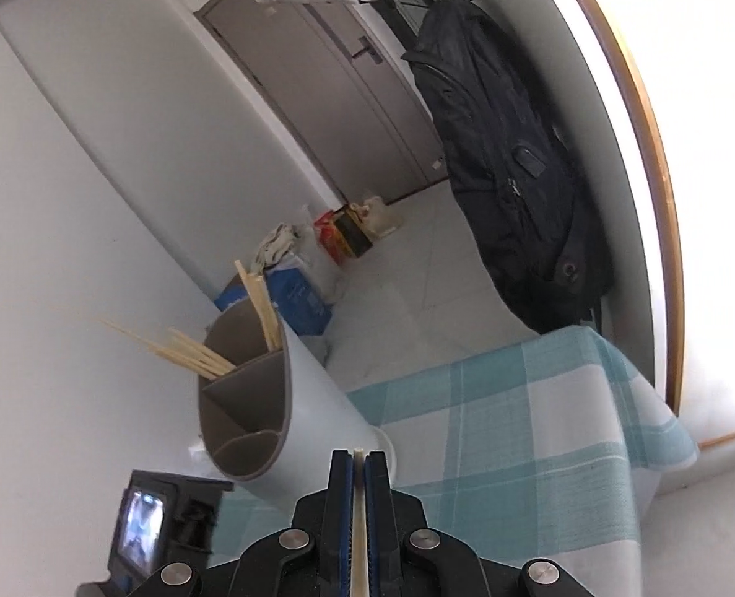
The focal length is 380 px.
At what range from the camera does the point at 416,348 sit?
1.163 m

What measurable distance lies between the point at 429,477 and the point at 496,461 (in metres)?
0.057

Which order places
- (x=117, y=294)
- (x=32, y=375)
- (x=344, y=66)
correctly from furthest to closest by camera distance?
(x=344, y=66), (x=117, y=294), (x=32, y=375)

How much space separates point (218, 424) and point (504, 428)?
0.234m

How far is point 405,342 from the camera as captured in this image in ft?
3.992

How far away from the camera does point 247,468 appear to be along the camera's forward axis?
0.253 metres

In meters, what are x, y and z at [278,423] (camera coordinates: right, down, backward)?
(-0.074, 0.102, -0.297)

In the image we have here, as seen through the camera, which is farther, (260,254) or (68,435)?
(260,254)

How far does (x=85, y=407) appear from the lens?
878 mm

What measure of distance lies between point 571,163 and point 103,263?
1347mm

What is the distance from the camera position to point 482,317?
1097mm

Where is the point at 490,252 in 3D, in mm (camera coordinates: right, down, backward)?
(158, -63, -474)

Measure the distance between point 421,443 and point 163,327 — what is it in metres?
1.207

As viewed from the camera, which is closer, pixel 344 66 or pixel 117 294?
pixel 117 294

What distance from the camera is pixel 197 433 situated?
46.37 inches

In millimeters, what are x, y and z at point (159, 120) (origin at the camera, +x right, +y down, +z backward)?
(-1008, -936, -1557)

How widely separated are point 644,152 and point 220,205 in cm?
183.2

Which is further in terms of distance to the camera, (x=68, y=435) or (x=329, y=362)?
(x=329, y=362)

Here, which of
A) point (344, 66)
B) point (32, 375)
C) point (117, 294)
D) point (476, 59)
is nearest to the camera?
point (476, 59)

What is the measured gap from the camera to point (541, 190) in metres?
0.382

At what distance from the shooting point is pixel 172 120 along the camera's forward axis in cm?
163.1

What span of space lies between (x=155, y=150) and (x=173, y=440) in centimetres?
128.3

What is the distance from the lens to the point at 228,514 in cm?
35.9
